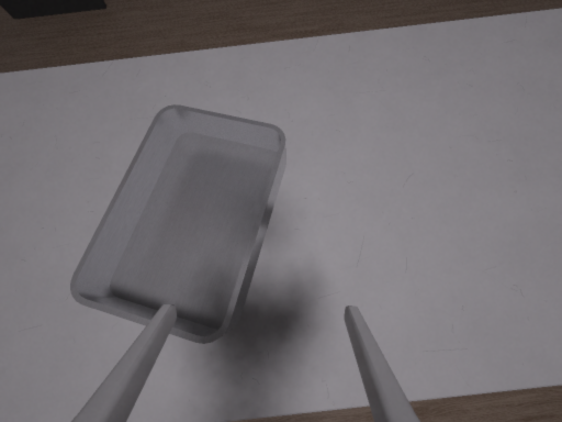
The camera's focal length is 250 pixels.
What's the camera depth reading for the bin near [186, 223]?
339 mm
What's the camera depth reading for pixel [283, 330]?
295 mm
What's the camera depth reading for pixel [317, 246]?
325 mm
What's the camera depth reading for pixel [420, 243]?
321 mm
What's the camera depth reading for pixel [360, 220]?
334 mm
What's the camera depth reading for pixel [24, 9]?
1568 mm
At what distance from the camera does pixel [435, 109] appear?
385 mm
